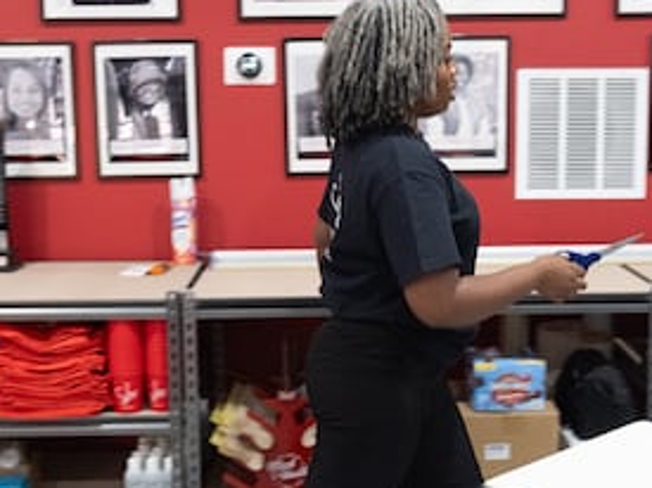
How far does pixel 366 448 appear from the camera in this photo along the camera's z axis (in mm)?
2388

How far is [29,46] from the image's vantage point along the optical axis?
370 centimetres

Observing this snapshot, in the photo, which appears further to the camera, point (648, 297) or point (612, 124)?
point (612, 124)

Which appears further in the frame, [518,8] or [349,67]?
[518,8]

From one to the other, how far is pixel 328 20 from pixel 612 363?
141 cm

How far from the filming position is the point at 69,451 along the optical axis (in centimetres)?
386

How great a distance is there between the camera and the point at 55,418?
3210 mm

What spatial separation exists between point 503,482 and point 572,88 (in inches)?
92.0

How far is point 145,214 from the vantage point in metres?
3.77

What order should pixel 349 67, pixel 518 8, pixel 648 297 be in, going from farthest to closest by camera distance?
pixel 518 8
pixel 648 297
pixel 349 67

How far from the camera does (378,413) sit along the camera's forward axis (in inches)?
93.5

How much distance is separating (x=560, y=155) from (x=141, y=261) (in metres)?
1.42

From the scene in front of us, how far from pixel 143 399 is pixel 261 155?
929mm

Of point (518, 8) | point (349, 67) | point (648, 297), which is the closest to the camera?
point (349, 67)

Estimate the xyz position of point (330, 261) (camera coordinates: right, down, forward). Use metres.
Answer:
(0.01, 0.04, 2.42)

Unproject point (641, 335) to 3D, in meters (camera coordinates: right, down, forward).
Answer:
(1.06, 0.31, 3.75)

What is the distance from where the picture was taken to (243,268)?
143 inches

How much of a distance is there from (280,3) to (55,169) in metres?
0.90

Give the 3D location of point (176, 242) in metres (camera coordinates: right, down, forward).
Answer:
(-0.47, 0.00, 3.66)

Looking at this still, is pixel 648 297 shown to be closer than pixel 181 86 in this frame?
Yes

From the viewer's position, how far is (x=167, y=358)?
3.18 meters

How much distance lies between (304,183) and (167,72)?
0.56m

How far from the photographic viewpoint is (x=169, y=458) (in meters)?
3.29
